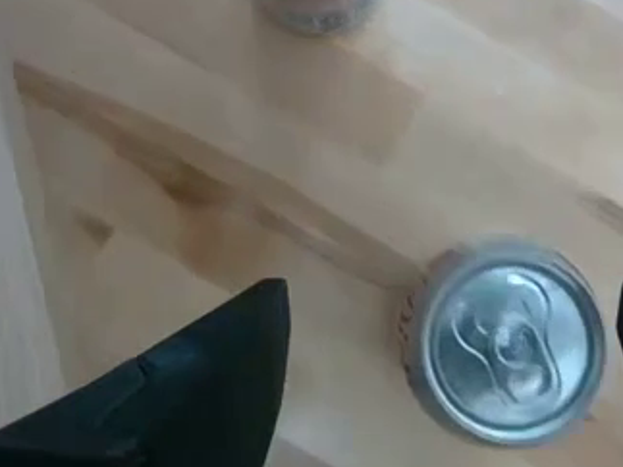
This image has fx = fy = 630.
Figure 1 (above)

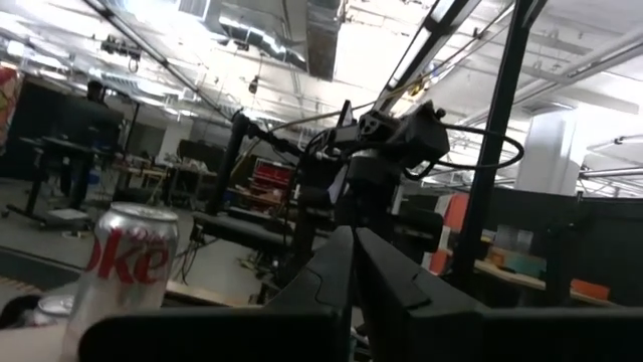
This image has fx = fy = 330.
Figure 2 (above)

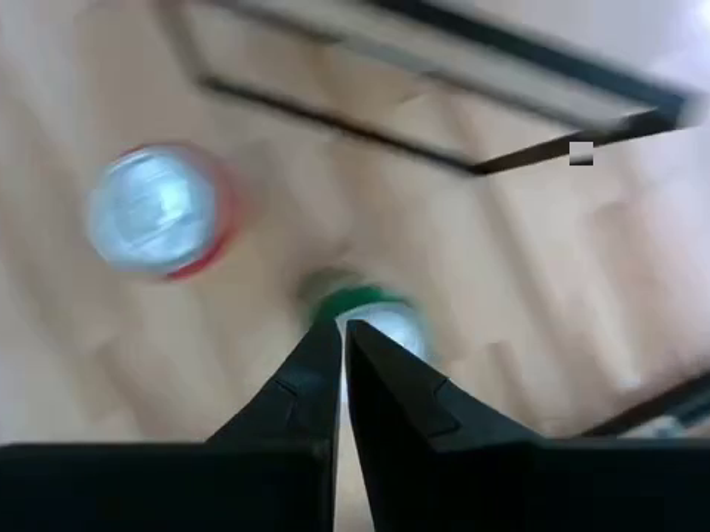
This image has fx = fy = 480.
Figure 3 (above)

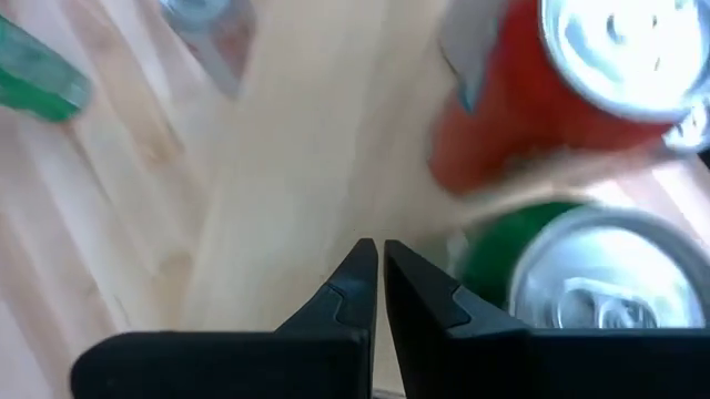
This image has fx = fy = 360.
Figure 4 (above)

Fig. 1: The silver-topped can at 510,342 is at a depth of 17 cm.
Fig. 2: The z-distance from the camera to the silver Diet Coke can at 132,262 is 25 cm.
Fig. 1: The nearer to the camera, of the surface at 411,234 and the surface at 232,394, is the surface at 232,394.
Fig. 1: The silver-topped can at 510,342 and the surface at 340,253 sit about 14 cm from each other.
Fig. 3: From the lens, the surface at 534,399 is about 37 cm away.
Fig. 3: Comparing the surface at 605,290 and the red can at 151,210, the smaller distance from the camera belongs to the red can at 151,210.
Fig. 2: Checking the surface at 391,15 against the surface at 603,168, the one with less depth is the surface at 391,15.
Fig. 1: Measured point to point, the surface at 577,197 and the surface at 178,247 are 19 cm apart.
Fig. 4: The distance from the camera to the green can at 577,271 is 8 cm.
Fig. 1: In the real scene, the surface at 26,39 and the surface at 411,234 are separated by 21 cm, point to point.
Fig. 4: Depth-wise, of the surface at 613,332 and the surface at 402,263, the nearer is the surface at 613,332.
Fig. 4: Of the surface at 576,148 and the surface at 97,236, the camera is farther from the surface at 97,236.
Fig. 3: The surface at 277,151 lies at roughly 33 cm from the camera.
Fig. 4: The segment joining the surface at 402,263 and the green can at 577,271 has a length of 4 cm.
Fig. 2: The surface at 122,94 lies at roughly 484 cm from the camera.
